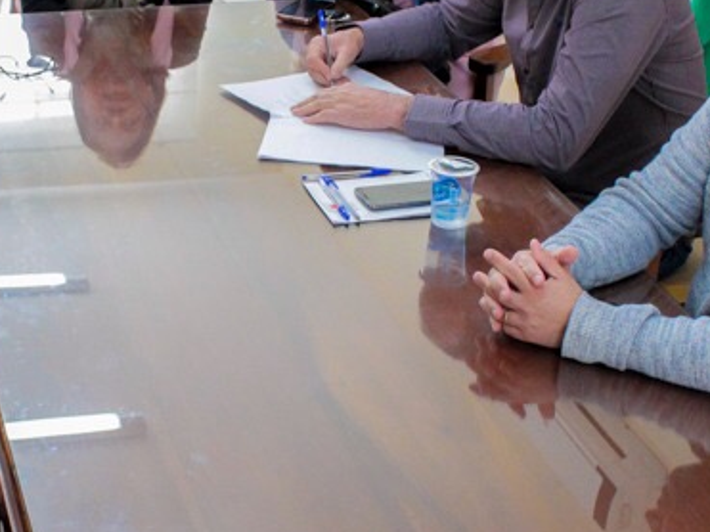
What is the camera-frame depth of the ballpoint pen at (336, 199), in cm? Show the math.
Edges: (334, 177), (334, 226)
True size parallel to the image plane ≈ 7.7 cm
Size in pixels = 226 − 177 = 49 px
Focal length ≈ 1320 px
Depth = focal length × true size ÷ size in pixels = 1320 × 7.7 ÷ 49 = 207.4 cm
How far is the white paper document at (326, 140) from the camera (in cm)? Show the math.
Edges: (223, 85), (443, 154)
True size parallel to the image plane ≈ 39.3 cm
Size in pixels = √((443 − 223)² + (154 − 85)²) = 231 px
Depth = focal length × true size ÷ size in pixels = 1320 × 39.3 ÷ 231 = 224.6 cm
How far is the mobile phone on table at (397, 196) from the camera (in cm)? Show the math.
Edges: (357, 199), (431, 193)
True size parallel to the image plane ≈ 11.6 cm
Size in pixels = √((431 − 357)² + (199 − 193)²) = 74 px
Depth = focal length × true size ÷ size in pixels = 1320 × 11.6 ÷ 74 = 206.9 cm
